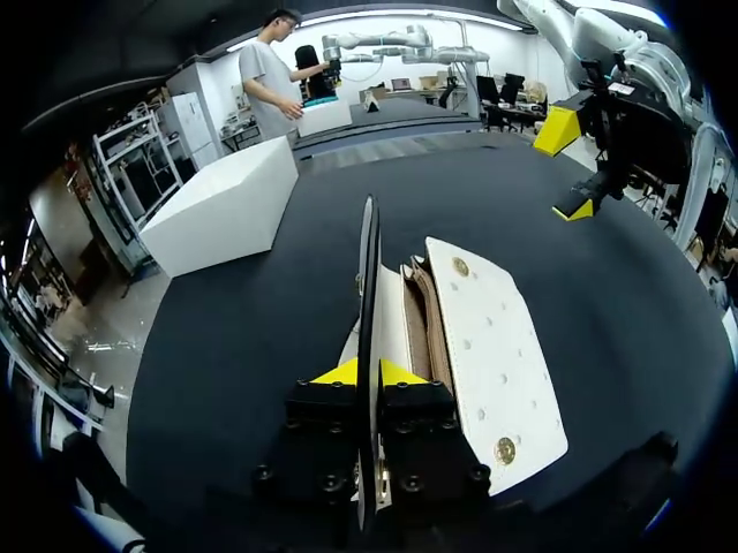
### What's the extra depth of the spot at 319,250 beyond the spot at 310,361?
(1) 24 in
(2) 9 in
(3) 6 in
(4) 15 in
(3)

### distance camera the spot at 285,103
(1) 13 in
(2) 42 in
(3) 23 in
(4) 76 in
(2)

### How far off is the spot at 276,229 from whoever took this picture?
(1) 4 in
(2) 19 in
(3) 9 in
(2)

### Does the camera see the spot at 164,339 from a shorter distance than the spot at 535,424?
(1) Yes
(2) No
(2)

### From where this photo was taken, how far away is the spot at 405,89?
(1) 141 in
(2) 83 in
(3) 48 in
(1)

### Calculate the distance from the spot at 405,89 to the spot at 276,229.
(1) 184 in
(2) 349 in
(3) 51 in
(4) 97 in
(1)

